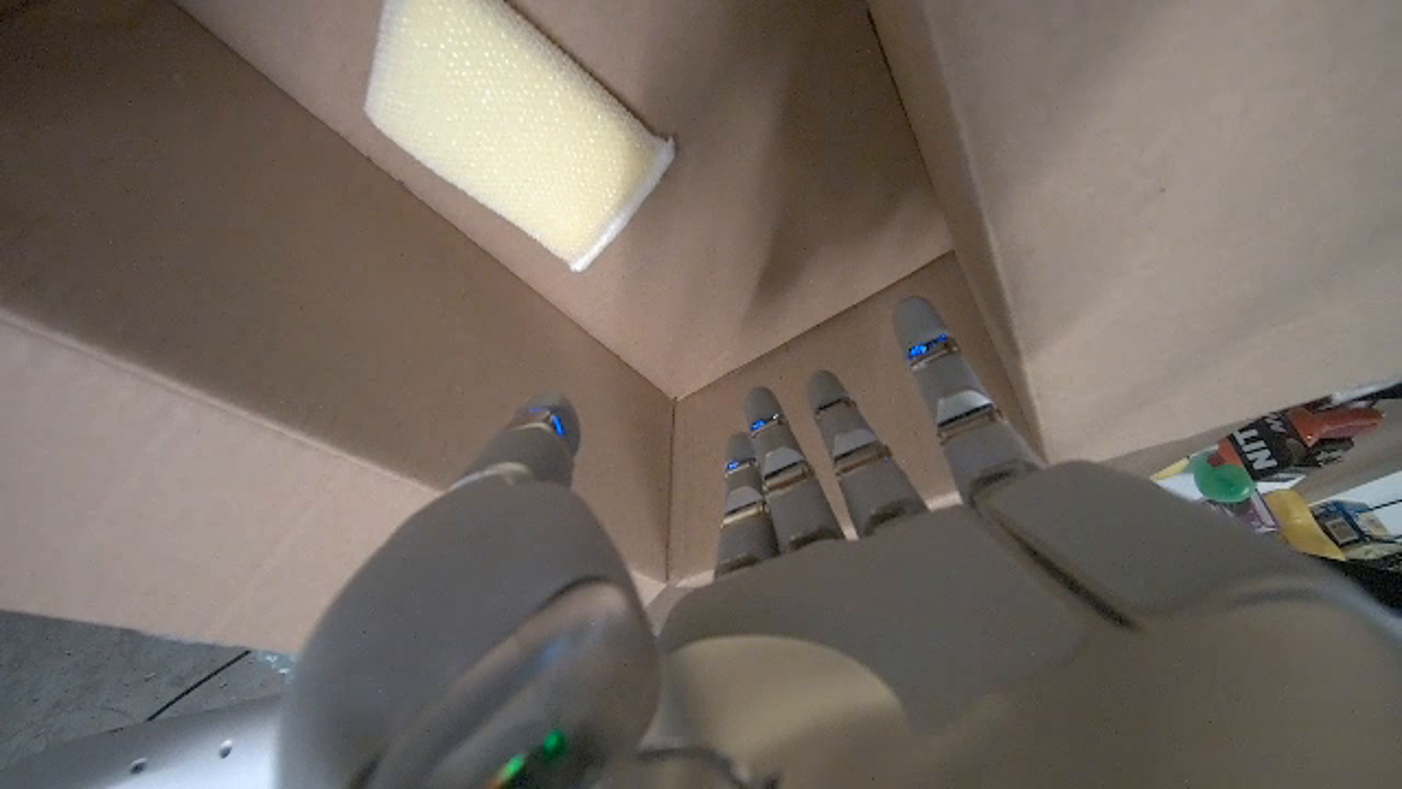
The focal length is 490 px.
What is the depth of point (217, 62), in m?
0.187
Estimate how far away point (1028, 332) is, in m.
0.133
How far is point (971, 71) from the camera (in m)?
0.084
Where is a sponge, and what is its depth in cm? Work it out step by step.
Location: (520, 121)
Endpoints: (450, 183), (557, 45)
Apparent size = √((557 − 450)² + (183 − 45)²) = 175 px
Physical size ≈ 7.7 cm
Depth = focal length × physical size / apparent size = 490 × 7.7 / 175 = 21.6 cm
